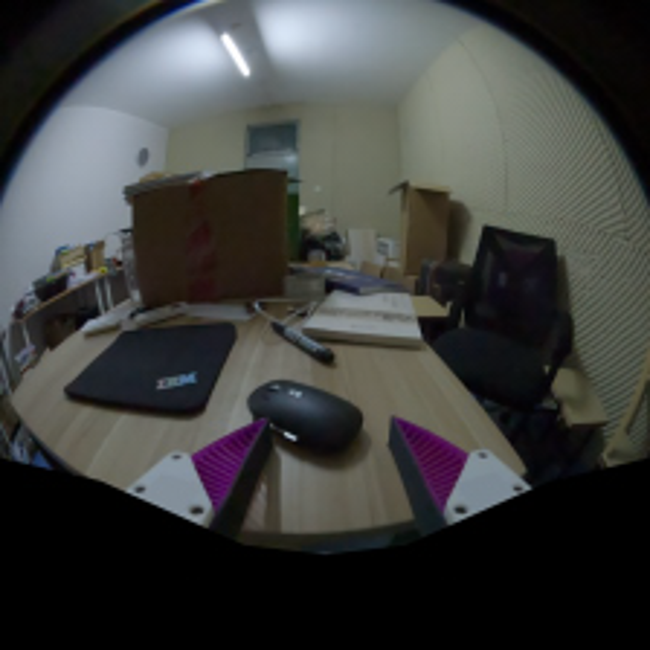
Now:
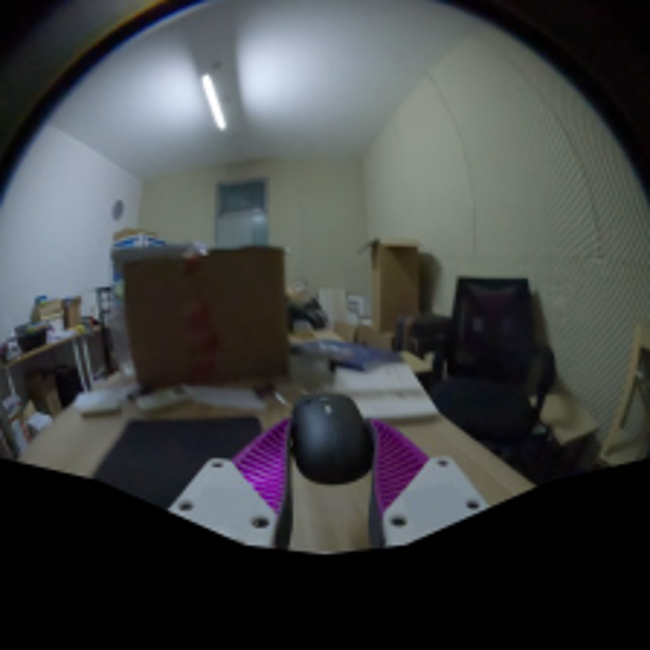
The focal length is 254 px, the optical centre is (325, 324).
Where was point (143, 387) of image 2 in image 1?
[145, 306]
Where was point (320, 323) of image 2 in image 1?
[337, 255]
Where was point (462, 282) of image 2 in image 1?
[487, 231]
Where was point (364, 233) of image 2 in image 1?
[397, 177]
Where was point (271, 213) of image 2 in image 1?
[302, 153]
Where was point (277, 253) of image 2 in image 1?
[279, 176]
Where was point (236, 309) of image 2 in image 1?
[236, 228]
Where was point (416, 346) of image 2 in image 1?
[438, 292]
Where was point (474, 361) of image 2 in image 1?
[493, 314]
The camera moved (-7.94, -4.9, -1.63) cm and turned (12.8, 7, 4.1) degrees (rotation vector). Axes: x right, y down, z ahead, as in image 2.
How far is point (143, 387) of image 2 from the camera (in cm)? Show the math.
Match in image 1: (145, 306)
Lens distortion: too large to triangulate
Estimated depth ≈ 47.7 cm
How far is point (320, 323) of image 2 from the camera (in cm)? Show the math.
Match in image 1: (337, 255)
Lens distortion: small
With the camera's turn undone = (337, 255) rotated by (-12.8, -7, -4.1) degrees = (303, 314)
Parallax in x = 303 − 320 = -17 px
Pixels from centre = 303 − 325 = -22 px
Depth = (focal length × move right − pixels from centre × move ahead) / parallax = (254 × (-7.94) − (-22) × (-1.63)) / (-17) = (-2016.76 − 35.86) / (-17) = -2052.62 / (-17) = 120.7 cm
